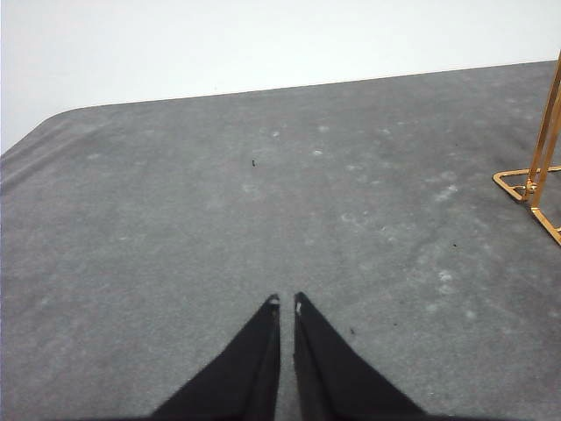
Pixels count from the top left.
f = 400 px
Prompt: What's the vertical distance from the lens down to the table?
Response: 20.9 cm.

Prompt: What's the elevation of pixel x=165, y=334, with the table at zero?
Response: 0.0 cm.

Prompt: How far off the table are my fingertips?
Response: 11.6 cm.

